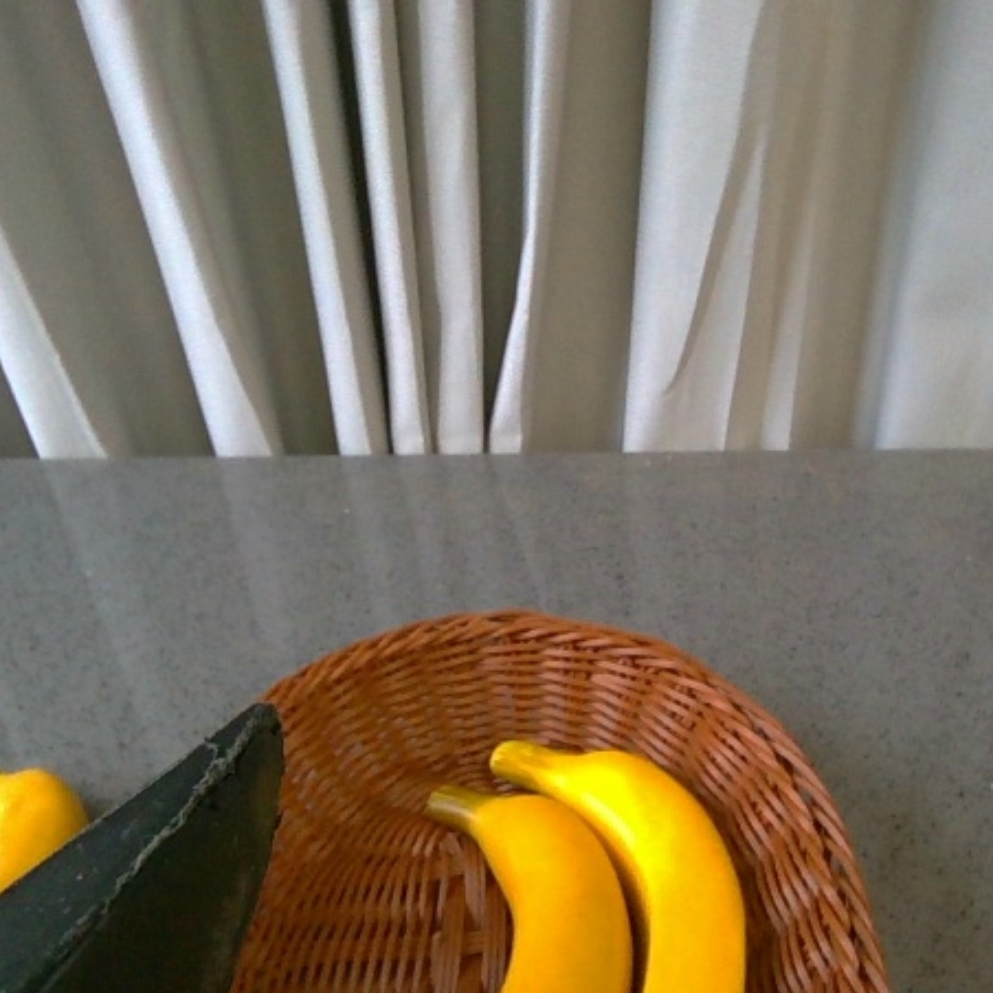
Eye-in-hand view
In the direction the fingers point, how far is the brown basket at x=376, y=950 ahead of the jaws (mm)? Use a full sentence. The approach-axis offset between the TCP and the brown basket is 114 mm.
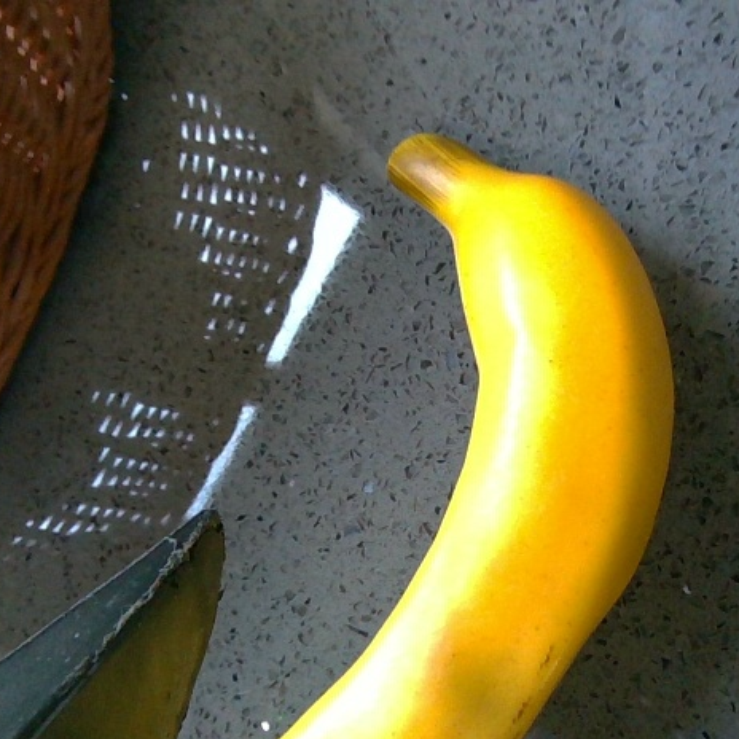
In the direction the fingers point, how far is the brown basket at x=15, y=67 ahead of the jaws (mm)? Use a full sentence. The approach-axis offset between the TCP and the brown basket is 101 mm.
